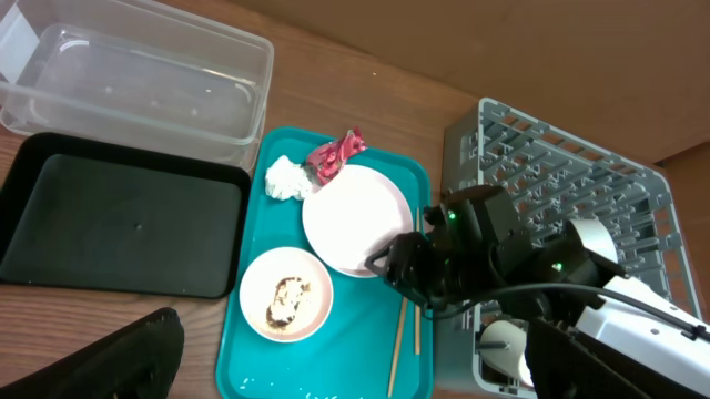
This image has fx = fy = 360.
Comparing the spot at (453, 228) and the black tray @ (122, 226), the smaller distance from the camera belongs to the spot at (453, 228).
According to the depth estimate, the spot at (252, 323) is eighteen inches from the camera.
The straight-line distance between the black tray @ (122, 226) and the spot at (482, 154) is twenty-one inches.
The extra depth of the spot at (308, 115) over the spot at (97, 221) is seven inches.
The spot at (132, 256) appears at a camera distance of eighteen inches.
